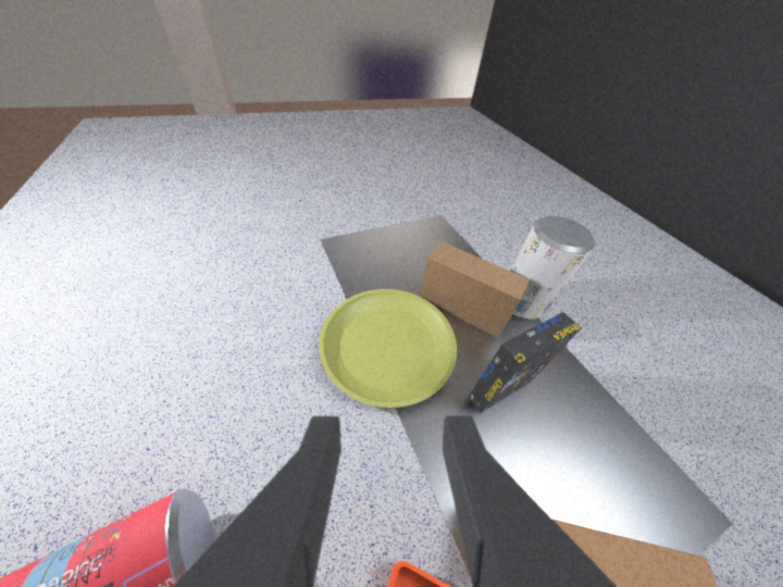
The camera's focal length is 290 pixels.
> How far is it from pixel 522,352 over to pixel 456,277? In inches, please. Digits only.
5.3
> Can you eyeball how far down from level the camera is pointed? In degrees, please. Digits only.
48
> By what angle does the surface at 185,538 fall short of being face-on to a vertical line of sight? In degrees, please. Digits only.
90
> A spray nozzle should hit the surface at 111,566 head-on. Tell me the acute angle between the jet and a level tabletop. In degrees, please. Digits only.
89
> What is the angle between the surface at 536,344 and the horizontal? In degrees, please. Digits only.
0
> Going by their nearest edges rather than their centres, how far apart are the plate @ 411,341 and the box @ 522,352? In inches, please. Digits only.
1.0
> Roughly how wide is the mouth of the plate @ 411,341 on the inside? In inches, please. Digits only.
5.8
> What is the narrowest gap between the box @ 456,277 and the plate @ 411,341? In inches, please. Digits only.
0.5
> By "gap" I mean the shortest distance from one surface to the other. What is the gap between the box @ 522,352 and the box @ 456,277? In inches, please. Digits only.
1.7
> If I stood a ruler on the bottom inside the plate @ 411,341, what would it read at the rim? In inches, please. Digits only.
0.5
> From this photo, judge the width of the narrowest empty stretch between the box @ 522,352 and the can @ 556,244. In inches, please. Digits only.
3.0
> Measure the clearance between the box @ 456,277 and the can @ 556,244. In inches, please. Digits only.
0.4
